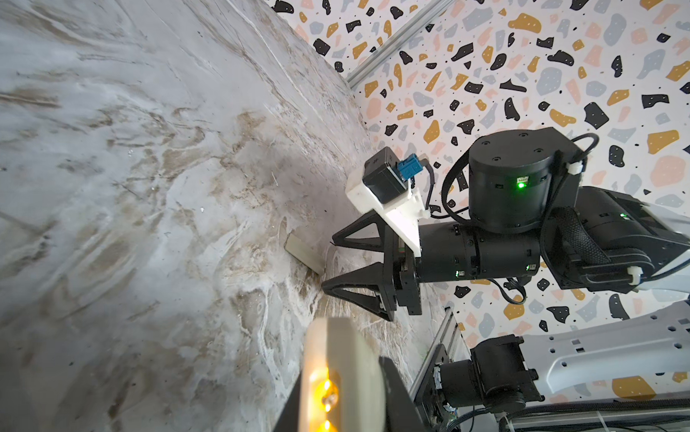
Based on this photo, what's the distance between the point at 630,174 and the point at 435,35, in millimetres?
~575 mm
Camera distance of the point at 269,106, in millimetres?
Around 378 mm.
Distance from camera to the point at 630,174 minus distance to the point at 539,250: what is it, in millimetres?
My estimate is 356 mm.
